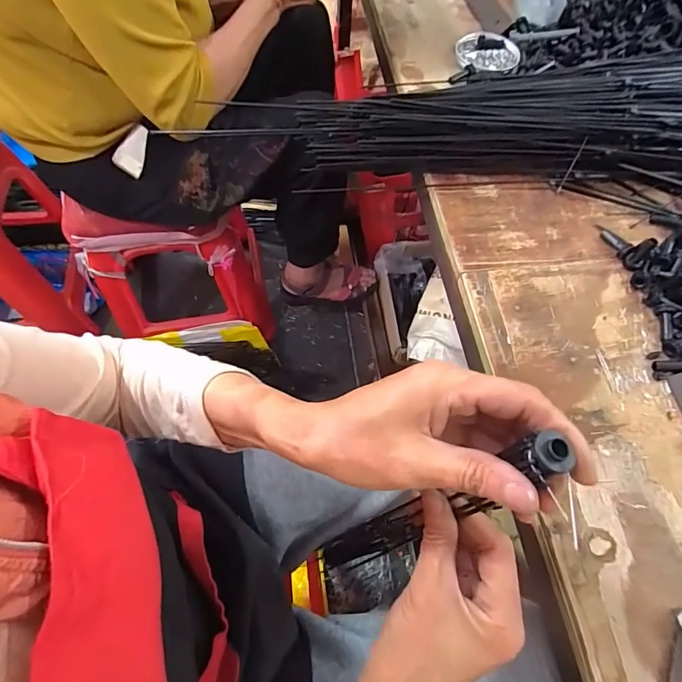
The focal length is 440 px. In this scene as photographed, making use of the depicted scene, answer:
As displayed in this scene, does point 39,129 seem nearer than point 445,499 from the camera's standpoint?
No

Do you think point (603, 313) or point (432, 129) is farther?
point (432, 129)

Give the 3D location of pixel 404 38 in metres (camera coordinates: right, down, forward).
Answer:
(0.095, -0.445, 0.663)

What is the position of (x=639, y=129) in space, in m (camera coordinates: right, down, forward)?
(0.339, -0.238, 0.504)

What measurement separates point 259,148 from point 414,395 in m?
0.636

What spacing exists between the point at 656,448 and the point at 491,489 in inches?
11.28

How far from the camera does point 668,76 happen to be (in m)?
0.533

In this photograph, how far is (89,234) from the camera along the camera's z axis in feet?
2.706

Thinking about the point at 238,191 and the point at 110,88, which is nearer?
the point at 110,88

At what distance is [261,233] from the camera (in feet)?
4.509

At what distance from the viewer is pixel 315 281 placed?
40.50 inches

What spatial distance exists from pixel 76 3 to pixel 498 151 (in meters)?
0.505

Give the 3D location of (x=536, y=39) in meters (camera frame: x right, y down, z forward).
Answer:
(0.282, -0.430, 0.642)

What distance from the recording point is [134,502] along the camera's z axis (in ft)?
0.856

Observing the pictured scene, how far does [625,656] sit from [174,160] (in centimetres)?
80.1

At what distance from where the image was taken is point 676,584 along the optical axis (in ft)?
1.098

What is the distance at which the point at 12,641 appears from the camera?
0.183m

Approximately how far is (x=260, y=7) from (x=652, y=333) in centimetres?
64.9

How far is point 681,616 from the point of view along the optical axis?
0.315 meters

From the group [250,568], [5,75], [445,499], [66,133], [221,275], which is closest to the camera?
[445,499]

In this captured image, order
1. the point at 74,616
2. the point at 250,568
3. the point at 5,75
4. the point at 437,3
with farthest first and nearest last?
1. the point at 437,3
2. the point at 5,75
3. the point at 250,568
4. the point at 74,616

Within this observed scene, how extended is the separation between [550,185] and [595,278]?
0.425 feet

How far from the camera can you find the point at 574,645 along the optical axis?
31.4cm
